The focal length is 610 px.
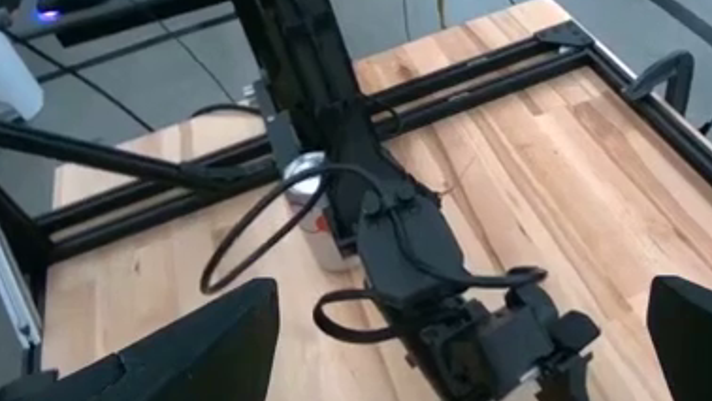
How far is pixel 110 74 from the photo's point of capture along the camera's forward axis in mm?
2669

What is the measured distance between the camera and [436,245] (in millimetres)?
369

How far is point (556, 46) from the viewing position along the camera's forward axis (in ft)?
2.636

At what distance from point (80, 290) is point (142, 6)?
54.0cm

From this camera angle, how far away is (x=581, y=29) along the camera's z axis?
31.96 inches

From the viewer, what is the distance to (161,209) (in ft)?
2.502

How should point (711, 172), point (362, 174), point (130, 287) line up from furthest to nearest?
point (130, 287) > point (711, 172) > point (362, 174)

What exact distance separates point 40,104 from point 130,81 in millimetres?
381

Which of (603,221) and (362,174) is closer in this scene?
(362,174)

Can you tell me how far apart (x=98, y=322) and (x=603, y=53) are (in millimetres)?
689

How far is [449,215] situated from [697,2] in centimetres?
212.1

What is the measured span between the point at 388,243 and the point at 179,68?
2.409m

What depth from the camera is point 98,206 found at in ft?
2.571

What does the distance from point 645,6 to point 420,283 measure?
2.350 metres

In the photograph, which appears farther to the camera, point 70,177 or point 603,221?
point 70,177

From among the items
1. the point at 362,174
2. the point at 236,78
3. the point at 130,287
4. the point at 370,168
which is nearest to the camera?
the point at 362,174

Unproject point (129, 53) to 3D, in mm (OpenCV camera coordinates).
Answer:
(-982, -643, 2760)

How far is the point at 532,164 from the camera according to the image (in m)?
0.695

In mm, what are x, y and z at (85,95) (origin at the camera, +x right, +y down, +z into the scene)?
(-1103, -435, 2617)

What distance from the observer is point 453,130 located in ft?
2.501

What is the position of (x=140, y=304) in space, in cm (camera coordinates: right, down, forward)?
(-23.2, 11.3, 69.1)

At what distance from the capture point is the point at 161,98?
2.474 meters

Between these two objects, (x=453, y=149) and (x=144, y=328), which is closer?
(x=144, y=328)
